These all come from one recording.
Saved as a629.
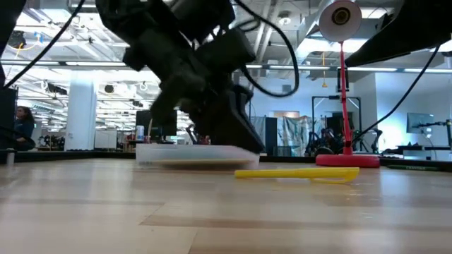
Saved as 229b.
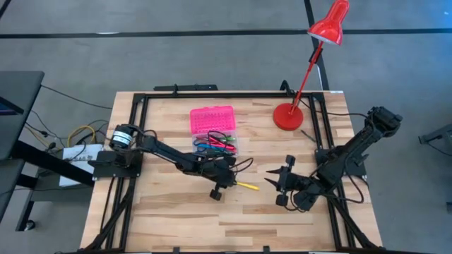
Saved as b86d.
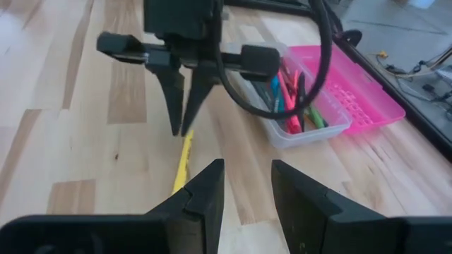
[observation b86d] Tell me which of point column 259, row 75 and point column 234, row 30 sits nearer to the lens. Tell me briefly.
point column 259, row 75
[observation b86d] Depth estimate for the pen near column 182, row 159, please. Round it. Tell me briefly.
11 in, roughly.
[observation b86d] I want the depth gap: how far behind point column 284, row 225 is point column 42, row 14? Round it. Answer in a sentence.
Point column 42, row 14 is farther by 12 in.
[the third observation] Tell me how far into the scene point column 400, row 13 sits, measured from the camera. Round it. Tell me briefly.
Close to 158 in.
